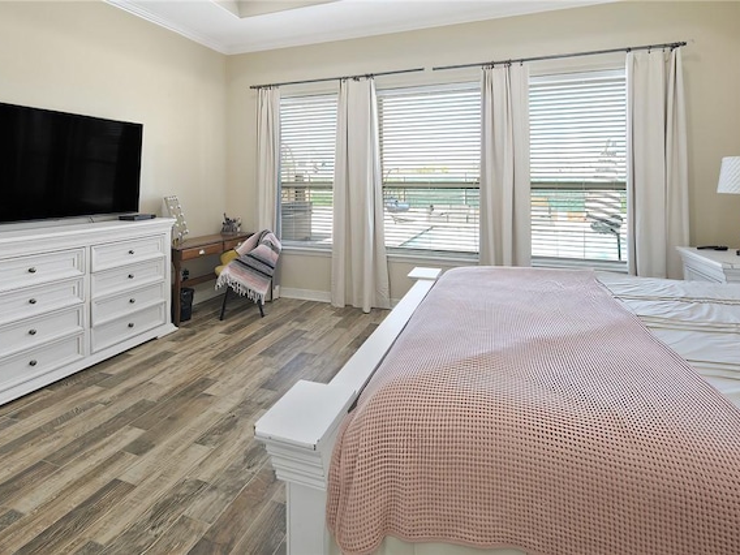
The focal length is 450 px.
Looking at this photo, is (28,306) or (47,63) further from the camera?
(47,63)

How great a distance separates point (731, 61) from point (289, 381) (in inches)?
157

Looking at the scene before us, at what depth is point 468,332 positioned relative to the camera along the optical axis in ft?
4.84

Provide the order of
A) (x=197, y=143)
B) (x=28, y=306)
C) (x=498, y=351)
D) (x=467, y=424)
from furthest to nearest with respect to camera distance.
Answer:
1. (x=197, y=143)
2. (x=28, y=306)
3. (x=498, y=351)
4. (x=467, y=424)

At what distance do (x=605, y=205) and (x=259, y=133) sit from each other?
3466mm

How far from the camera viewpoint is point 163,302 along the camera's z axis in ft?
12.1

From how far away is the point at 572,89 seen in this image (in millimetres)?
3852

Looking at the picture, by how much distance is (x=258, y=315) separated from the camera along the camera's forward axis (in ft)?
14.3

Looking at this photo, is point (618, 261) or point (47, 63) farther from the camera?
point (618, 261)

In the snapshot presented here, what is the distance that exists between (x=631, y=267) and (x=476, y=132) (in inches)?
69.7

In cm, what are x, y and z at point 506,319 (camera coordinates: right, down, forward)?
(49, 15, 163)

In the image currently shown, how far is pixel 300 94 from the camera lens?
4.69m

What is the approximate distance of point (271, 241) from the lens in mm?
4400

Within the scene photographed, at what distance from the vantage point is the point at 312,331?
12.9 feet

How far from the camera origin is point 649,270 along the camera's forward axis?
3.64 m

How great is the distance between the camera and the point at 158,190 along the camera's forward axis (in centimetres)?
417

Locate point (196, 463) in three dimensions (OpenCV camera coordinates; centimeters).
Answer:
(-79, 85, 201)

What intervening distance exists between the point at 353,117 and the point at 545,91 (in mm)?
1745

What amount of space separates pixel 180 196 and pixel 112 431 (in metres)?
2.78

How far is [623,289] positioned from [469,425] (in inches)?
60.4

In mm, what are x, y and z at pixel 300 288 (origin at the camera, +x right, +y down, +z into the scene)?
(-789, 125, 5008)

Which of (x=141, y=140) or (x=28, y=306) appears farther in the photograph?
(x=141, y=140)

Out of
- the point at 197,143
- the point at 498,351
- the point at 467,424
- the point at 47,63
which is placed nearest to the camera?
the point at 467,424
